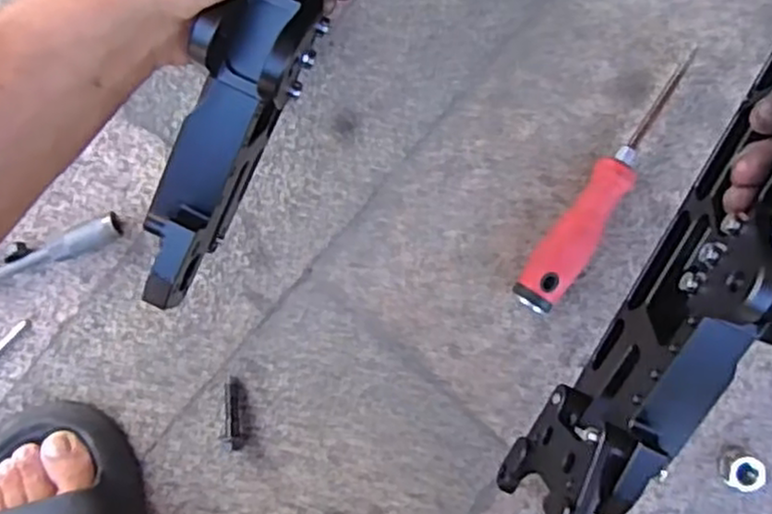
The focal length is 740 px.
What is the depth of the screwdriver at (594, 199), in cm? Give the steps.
Opposite edges: (694, 53), (518, 297)
Real size across the line of sight ~ 20.4 cm
Size in the image = sqrt((694 - 518)**2 + (297 - 53)**2) = 301 px
Distance = focal length * real size / size in the image = 740 * 20.4 / 301 = 50.2 cm
